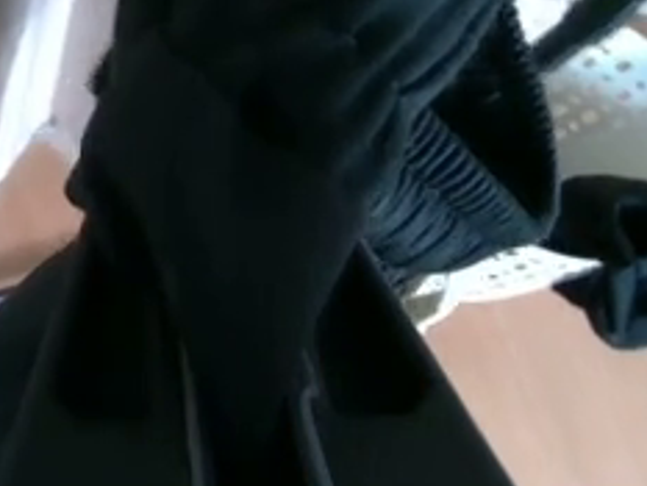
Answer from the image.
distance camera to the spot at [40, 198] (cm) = 127.1
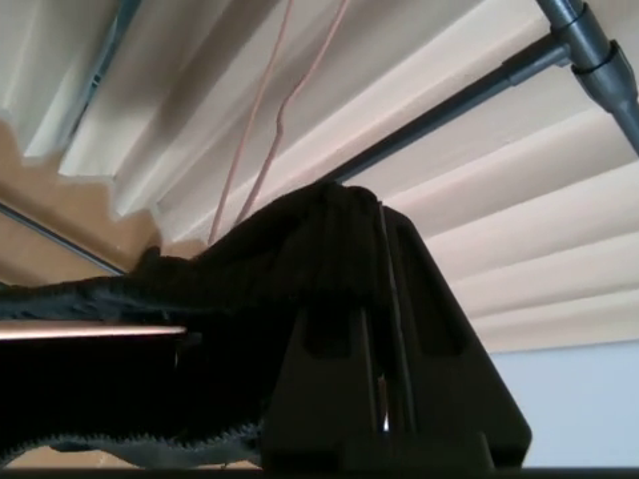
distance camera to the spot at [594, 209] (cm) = 69.6
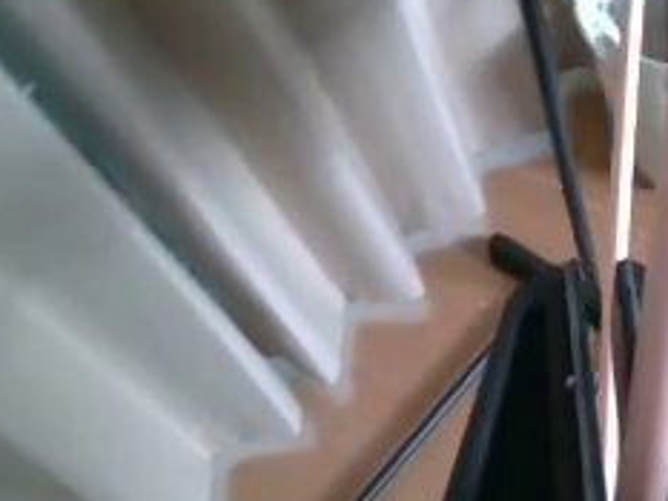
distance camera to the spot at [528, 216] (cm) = 143.6
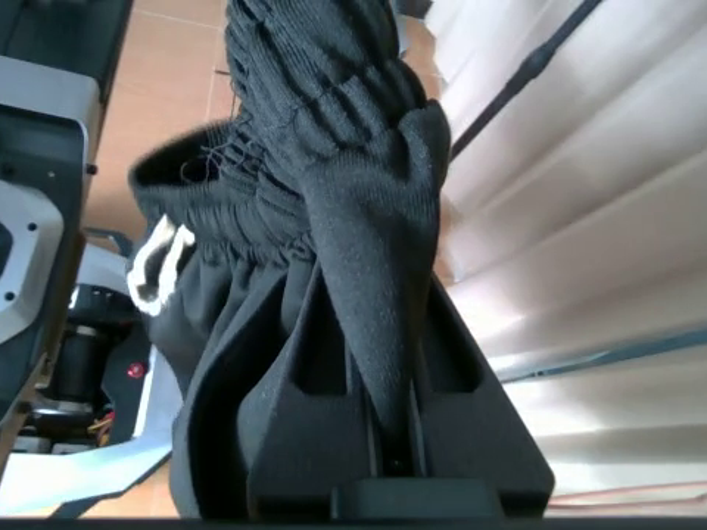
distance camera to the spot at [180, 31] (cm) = 149.2
